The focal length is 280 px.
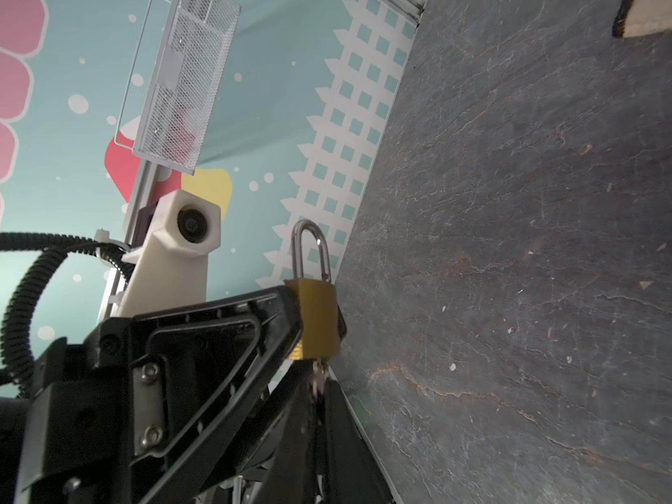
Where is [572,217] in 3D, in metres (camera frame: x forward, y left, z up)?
(0.245, -0.195, 0.027)

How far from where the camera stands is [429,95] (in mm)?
478

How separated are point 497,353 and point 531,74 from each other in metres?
0.28

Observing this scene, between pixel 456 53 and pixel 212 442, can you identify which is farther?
pixel 456 53

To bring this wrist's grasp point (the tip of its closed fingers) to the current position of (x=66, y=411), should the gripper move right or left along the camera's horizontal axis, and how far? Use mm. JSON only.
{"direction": "left", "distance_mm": 87}

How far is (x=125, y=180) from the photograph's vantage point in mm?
516

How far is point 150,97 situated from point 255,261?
1.149 ft

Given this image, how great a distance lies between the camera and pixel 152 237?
0.493 feet

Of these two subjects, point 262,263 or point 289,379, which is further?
point 262,263

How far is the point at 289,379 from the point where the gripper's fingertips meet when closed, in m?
0.01

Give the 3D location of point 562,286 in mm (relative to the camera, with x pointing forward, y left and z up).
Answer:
(239, -181, -26)

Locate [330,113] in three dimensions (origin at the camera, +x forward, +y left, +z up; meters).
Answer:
(0.630, 0.014, 0.295)

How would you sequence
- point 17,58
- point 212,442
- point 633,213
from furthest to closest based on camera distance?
point 17,58
point 633,213
point 212,442

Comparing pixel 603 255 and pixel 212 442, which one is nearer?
pixel 212 442

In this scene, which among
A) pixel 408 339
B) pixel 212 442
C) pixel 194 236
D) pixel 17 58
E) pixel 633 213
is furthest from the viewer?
pixel 17 58

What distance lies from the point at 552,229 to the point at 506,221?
44 millimetres

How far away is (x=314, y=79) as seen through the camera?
603mm

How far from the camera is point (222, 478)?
0.11 metres

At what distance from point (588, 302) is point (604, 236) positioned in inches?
1.90

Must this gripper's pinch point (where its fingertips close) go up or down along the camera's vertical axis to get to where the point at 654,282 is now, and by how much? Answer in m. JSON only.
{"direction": "up", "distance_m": 0.029}

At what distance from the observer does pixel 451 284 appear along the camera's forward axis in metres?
0.34

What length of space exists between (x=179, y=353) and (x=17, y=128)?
0.64 metres

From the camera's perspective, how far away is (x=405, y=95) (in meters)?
0.55

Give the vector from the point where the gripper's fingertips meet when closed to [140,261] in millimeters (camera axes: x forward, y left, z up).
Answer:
(49, 98, 42)

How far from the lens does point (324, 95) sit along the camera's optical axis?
24.30 inches

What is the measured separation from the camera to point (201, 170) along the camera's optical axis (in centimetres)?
56.0
